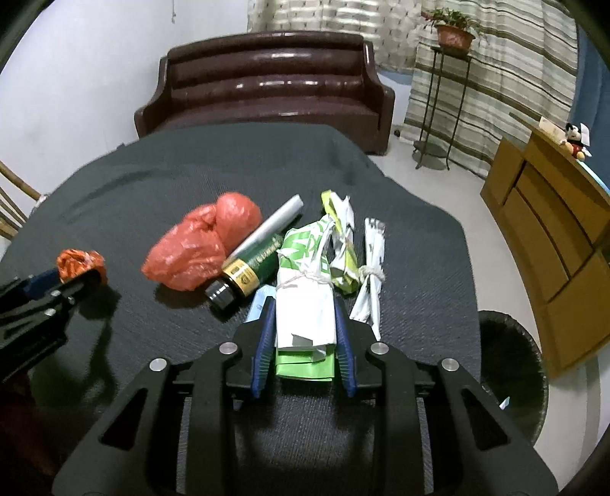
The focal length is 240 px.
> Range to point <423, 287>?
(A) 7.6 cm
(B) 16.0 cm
(B) 16.0 cm
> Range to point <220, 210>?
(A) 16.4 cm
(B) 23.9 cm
(A) 16.4 cm
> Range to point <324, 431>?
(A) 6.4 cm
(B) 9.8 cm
(B) 9.8 cm
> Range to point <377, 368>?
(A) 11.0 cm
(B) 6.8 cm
(B) 6.8 cm
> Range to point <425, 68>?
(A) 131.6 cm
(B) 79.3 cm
(A) 131.6 cm
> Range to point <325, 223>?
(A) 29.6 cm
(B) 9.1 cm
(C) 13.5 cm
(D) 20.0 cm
(C) 13.5 cm
